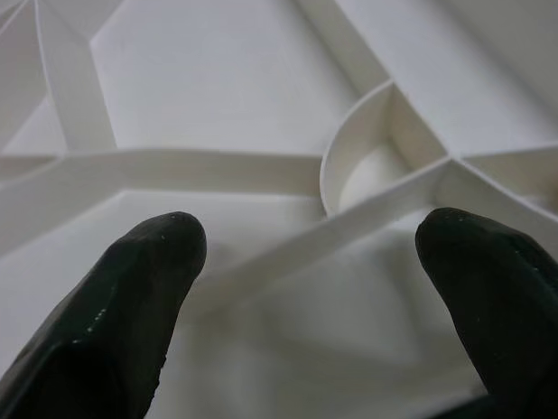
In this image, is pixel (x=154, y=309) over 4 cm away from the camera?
yes

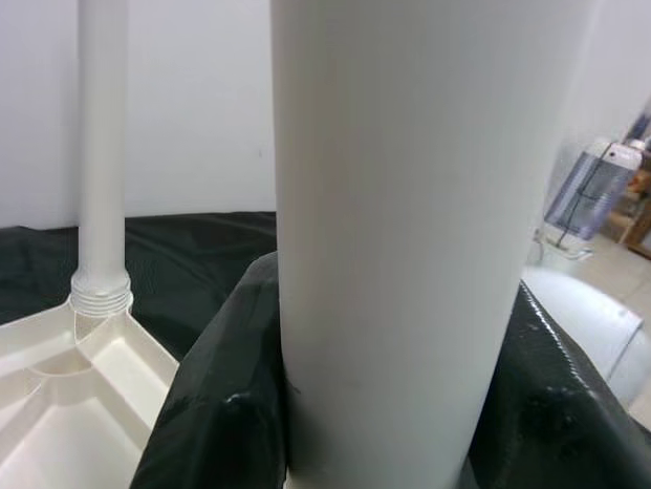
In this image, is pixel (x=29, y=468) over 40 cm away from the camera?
no

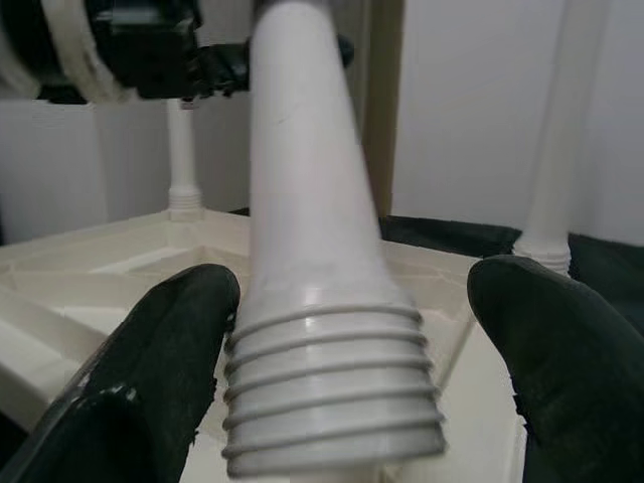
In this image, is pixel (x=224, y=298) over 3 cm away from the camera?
yes

